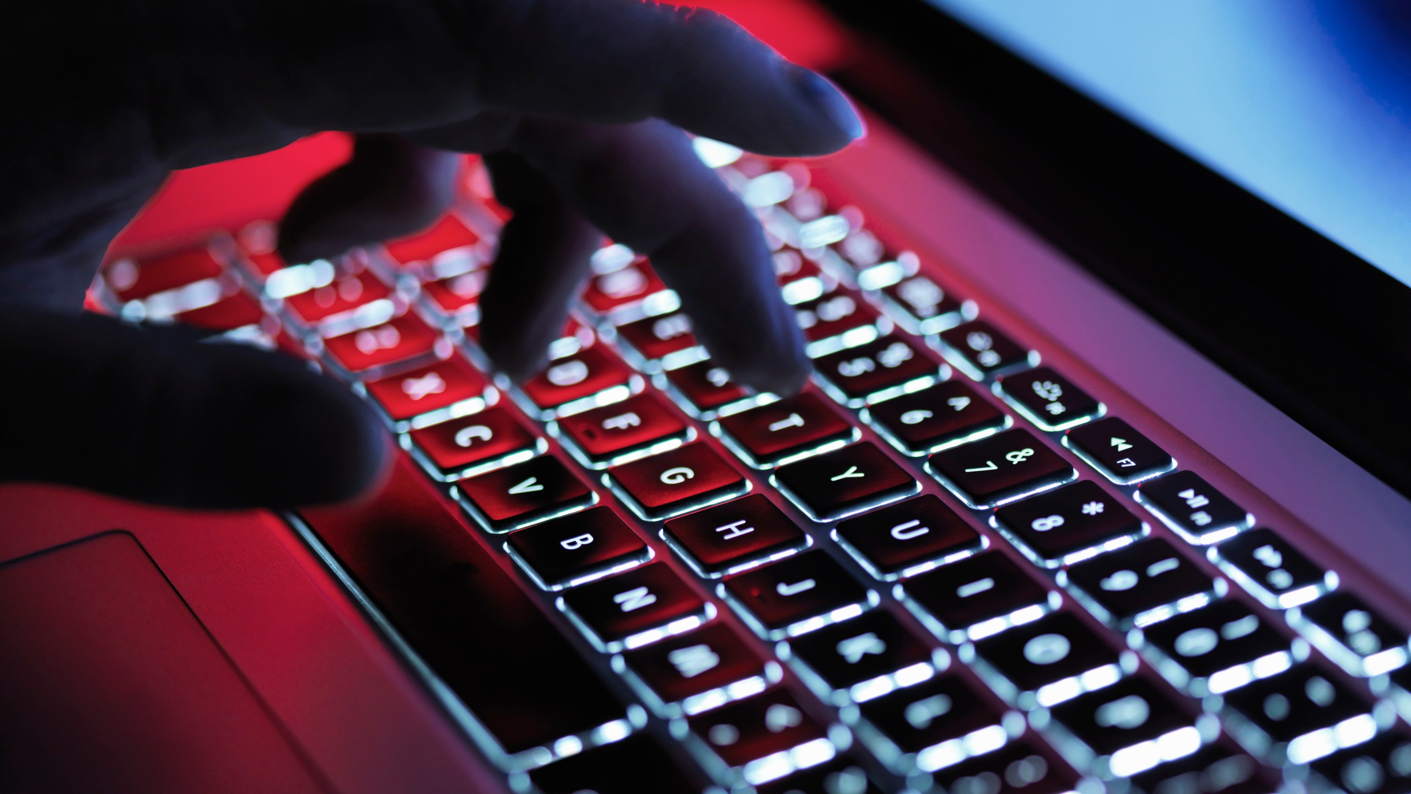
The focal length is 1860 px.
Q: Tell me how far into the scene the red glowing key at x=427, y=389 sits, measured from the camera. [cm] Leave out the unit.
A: 28.7
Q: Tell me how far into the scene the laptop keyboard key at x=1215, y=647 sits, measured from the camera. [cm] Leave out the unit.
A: 23.5
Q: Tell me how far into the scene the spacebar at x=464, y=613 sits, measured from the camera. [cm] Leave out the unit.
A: 24.4
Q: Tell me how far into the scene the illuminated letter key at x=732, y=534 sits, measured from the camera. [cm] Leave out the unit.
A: 25.6
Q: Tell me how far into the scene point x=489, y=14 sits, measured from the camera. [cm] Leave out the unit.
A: 24.1
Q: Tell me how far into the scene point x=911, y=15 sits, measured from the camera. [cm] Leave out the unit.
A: 34.1
